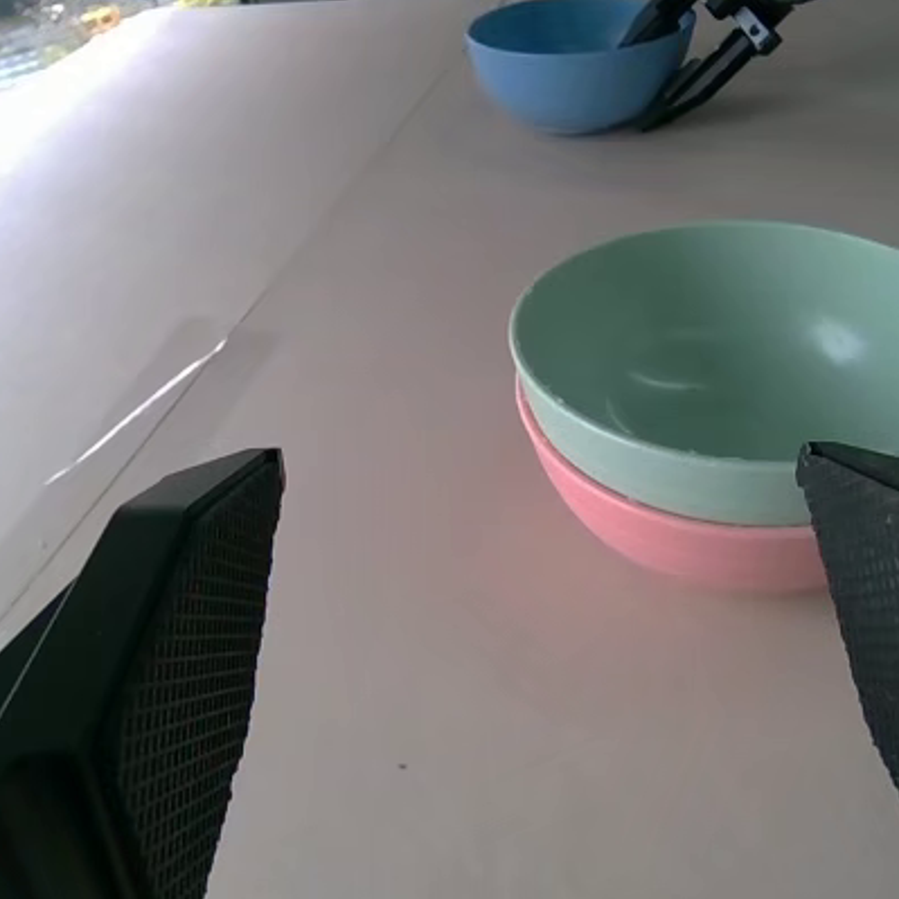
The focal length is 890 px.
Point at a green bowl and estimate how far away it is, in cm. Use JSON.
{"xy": [683, 354], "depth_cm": 30.3}
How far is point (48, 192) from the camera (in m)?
0.55
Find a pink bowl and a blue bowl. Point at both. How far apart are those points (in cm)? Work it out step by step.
Pink bowl: pixel (710, 553), depth: about 21.8 cm
Blue bowl: pixel (568, 91), depth: about 46.9 cm
Gap across the image: about 20.0 cm
Depth gap = 46.9 - 21.8 = 25.1 cm
Straight-line distance = sqrt(gap across the image^2 + depth gap^2) = sqrt(20.0^2 + 25.1^2) = 32.1 cm
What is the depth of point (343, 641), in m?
0.26
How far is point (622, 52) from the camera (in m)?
0.45
